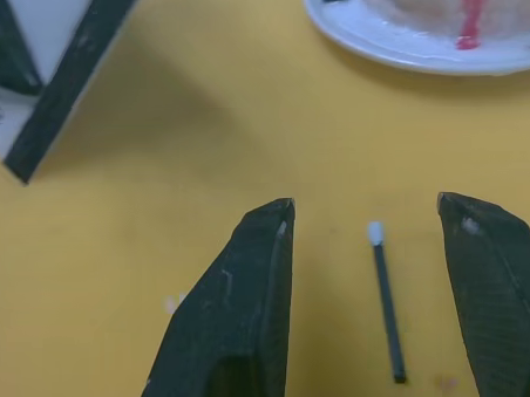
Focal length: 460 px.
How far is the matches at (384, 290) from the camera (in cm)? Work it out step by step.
Real size ≈ 4.1 cm
Endpoints: (374, 221), (399, 383)
Size in pixels = √((399 − 374)² + (383 − 221)²) = 164 px
Distance from the camera = focal length × real size ÷ size in pixels = 460 × 4.1 ÷ 164 = 11.5 cm
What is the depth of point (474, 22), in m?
0.15
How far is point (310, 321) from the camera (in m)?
0.11
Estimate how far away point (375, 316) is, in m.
0.11
